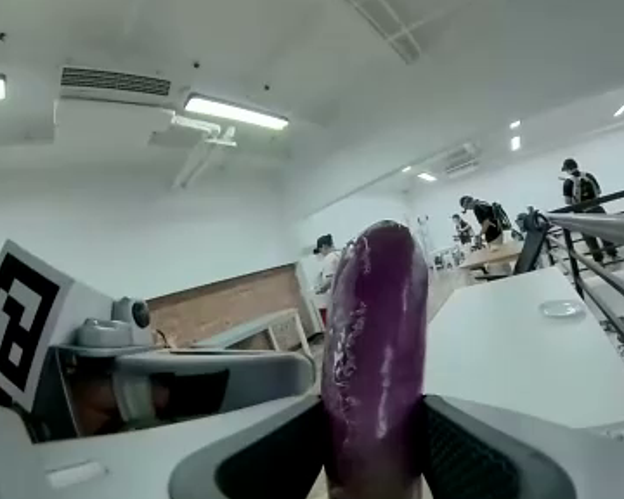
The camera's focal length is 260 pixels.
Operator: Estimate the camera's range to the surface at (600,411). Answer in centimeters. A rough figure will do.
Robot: 20 cm
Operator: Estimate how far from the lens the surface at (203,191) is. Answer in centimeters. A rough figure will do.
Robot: 381 cm
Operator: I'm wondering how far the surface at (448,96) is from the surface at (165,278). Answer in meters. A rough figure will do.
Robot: 4.16 m
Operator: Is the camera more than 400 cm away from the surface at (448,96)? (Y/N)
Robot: N
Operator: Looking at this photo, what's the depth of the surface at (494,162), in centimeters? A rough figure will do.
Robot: 623 cm
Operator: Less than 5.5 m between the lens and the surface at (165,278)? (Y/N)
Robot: Y
